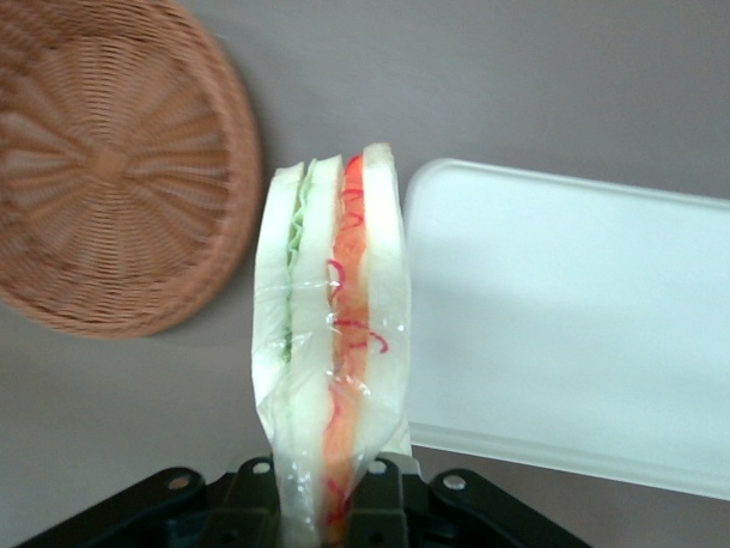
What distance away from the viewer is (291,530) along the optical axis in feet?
0.36

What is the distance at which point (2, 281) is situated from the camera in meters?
0.41

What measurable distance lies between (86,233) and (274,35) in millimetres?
247

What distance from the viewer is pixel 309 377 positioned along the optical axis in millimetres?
128

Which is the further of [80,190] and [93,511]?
[80,190]

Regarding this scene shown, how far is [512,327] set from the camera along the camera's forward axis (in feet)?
1.38

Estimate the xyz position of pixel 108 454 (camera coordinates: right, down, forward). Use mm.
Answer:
(-272, 191, 486)

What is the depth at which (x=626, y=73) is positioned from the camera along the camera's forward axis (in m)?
0.38

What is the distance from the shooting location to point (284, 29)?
392mm

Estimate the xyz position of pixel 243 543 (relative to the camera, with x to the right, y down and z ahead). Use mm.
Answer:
(-22, 49, 83)

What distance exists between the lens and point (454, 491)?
0.342 feet

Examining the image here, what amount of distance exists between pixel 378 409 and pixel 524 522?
0.05 m

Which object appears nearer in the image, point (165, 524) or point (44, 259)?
point (165, 524)

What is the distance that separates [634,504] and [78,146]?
0.62m

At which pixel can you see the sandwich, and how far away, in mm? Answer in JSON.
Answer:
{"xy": [330, 348], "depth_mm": 133}

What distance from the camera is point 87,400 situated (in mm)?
476

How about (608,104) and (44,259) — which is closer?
(608,104)

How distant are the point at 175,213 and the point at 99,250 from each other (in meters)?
0.08
